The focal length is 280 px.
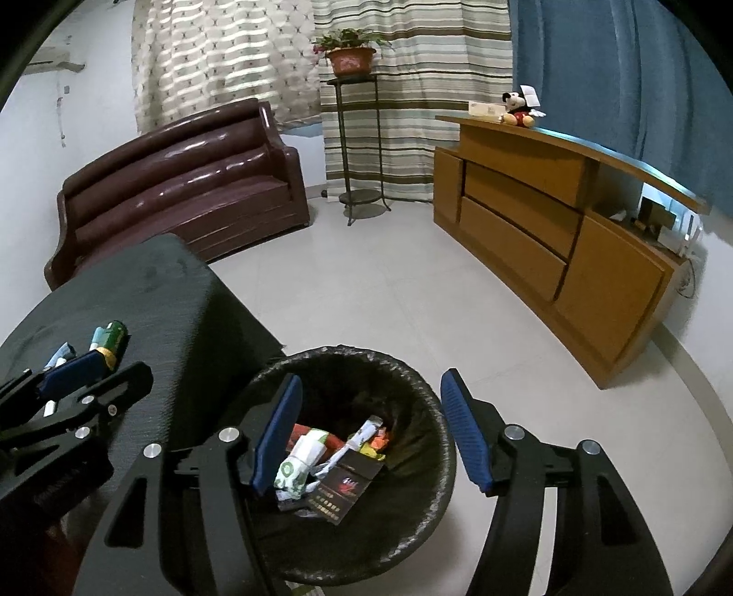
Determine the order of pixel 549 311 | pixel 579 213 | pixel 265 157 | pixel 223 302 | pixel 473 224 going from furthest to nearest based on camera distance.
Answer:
pixel 265 157 → pixel 473 224 → pixel 549 311 → pixel 579 213 → pixel 223 302

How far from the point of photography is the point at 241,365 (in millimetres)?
269

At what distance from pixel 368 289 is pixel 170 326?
3.370 feet

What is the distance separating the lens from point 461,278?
3.964 feet

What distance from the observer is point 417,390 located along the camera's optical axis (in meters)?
0.249

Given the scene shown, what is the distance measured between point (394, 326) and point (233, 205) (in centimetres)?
116.8

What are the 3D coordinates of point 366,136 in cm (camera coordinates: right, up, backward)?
(-3.1, 117.4, -166.4)

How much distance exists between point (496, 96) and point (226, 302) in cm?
187.8

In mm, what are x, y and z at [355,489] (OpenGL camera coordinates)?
(-15, -180, -239)

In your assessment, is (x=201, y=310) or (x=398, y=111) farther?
(x=398, y=111)

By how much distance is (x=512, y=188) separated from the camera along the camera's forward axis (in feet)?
2.914

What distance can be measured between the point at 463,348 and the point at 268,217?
1.335m

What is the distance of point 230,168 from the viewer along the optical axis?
1.611 metres

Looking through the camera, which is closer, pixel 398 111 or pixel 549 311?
pixel 549 311

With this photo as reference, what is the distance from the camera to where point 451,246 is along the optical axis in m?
1.425

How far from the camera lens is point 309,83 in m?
1.567

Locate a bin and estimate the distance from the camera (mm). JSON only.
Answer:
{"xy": [412, 527], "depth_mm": 160}

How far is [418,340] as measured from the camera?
3.151 feet
